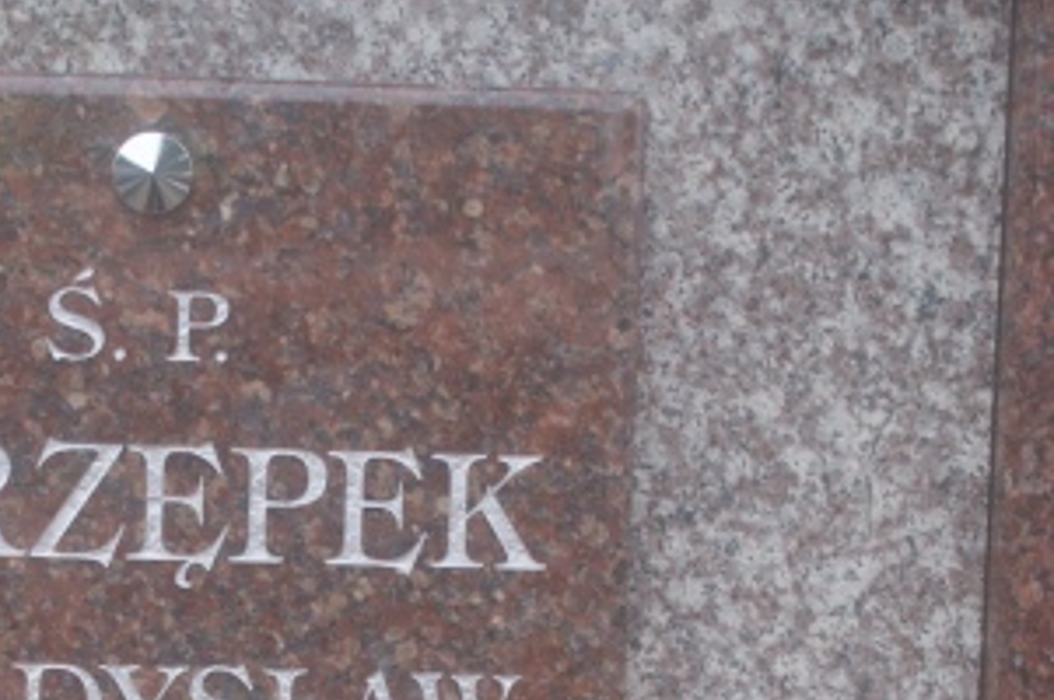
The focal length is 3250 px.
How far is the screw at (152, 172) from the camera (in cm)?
97.0
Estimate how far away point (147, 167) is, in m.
0.97
